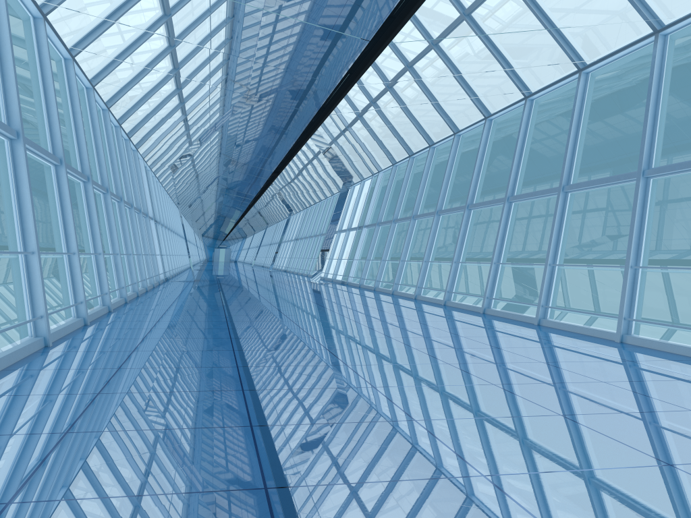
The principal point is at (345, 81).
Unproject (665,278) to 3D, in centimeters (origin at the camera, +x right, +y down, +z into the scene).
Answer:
(2250, 1386, 4015)

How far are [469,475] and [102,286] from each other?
877 centimetres

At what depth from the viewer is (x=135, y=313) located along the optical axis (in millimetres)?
9476

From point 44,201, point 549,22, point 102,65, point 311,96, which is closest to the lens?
point 549,22

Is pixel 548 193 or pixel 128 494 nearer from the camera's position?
pixel 128 494

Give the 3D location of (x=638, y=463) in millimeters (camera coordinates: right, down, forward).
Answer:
(1474, 1924, 2872)

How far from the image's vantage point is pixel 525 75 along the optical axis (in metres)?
10.5

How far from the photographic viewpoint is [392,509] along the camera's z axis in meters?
2.28

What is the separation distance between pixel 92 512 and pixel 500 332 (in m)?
7.05

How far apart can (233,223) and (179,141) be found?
33329 millimetres

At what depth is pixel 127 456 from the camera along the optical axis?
279cm

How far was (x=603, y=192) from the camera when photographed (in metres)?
40.4

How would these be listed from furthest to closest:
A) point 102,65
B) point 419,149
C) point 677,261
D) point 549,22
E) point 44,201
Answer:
point 677,261, point 44,201, point 419,149, point 102,65, point 549,22

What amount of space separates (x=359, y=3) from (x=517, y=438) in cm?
425

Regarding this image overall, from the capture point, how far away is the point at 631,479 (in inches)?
105

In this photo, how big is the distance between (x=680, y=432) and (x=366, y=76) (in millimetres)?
5842

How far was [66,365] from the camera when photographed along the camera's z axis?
500 cm

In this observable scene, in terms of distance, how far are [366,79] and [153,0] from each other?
328cm

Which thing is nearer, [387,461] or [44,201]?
[387,461]

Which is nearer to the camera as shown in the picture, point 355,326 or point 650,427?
point 650,427

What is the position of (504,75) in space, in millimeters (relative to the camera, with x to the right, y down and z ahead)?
(2812, -103, 10108)

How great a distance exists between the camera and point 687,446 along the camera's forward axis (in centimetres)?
316

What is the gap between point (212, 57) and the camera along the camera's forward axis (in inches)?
356
